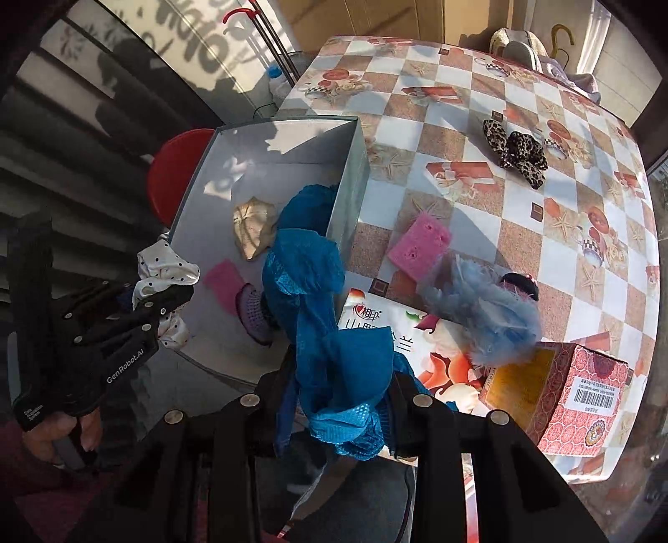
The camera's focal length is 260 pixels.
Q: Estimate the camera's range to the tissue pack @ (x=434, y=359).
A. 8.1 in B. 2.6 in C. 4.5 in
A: A.
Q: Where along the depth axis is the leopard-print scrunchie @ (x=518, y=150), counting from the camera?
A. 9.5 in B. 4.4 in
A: A.
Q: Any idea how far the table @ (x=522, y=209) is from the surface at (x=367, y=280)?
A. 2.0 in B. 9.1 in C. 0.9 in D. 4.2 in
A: B.
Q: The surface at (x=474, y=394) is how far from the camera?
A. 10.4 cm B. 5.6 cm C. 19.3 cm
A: C.
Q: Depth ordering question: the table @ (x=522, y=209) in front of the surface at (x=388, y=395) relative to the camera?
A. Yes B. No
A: B.
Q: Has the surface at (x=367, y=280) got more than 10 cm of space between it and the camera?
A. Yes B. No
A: A.
